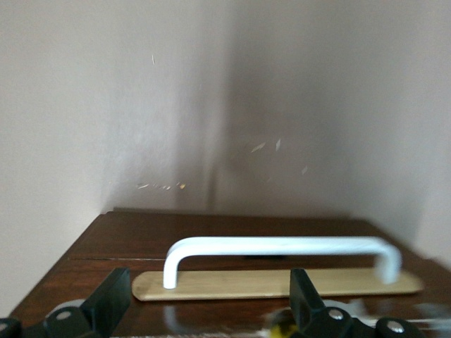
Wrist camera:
Q1. Along the approach direction, how far is the handle past the fingertips? Use cm.
A1. 3.6 centimetres.

